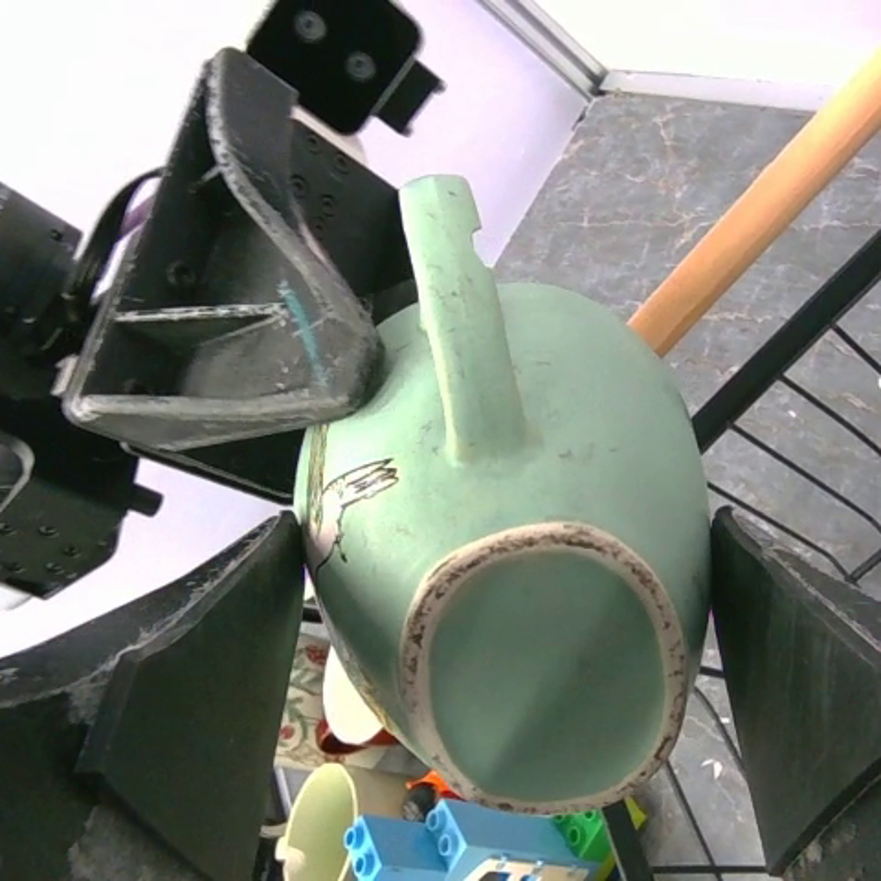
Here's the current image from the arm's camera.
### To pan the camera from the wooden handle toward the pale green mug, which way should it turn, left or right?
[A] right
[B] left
[B]

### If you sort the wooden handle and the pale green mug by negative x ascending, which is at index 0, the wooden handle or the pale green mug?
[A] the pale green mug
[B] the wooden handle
[B]

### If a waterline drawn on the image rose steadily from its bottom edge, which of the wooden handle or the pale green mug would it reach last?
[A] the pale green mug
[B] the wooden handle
[B]

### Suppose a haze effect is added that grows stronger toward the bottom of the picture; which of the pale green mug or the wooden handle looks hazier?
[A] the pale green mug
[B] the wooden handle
[A]

